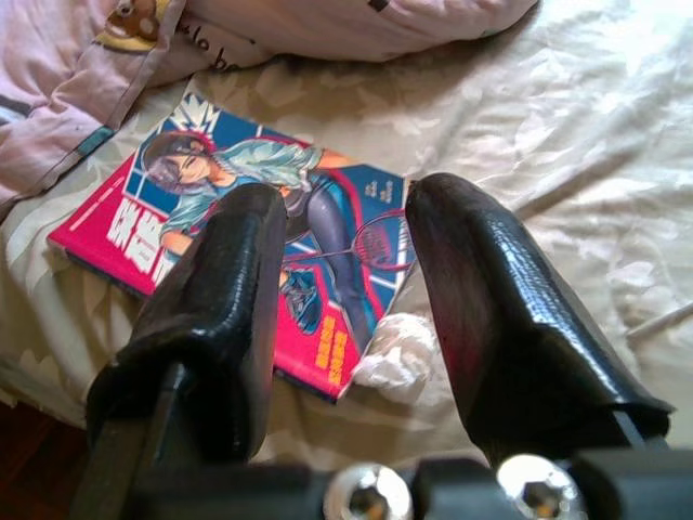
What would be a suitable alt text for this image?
Black gripper fingers above an illustrated book and a crumpled white item on a bed.
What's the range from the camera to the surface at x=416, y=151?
322 millimetres
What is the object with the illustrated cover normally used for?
It is normally used for reading.
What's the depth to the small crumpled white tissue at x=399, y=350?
226 millimetres
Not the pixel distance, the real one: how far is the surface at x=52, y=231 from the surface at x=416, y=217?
257 millimetres
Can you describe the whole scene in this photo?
Two shiny black gripper fingers reach out over a bed with a pale, wrinkled sheet. A colourful comic-style book and a crumpled white item lie on the sheet. Pink fabric with a cartoon bear print is bunched up at the top left.
